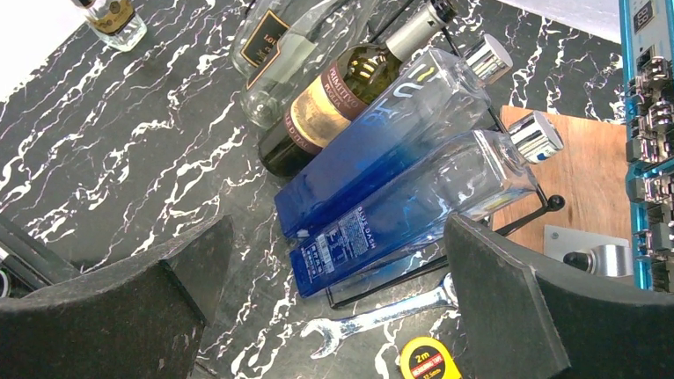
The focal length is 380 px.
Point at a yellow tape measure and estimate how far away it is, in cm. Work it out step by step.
Pixel: (426, 361)
Endpoints: (400, 357), (451, 357)
Apparent size = 451 - 400 = 51 px
Actual size: about 5.6 cm
Distance = focal length * actual size / apparent size = 380 * 5.6 / 51 = 41.7 cm
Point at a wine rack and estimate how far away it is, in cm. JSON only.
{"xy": [553, 203], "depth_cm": 29.5}
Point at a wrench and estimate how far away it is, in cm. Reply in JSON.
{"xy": [335, 330], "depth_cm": 45.4}
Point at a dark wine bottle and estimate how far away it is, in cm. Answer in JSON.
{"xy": [362, 73], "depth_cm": 40.1}
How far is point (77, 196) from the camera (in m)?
0.544
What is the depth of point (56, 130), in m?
0.591
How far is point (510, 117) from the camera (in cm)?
54.1
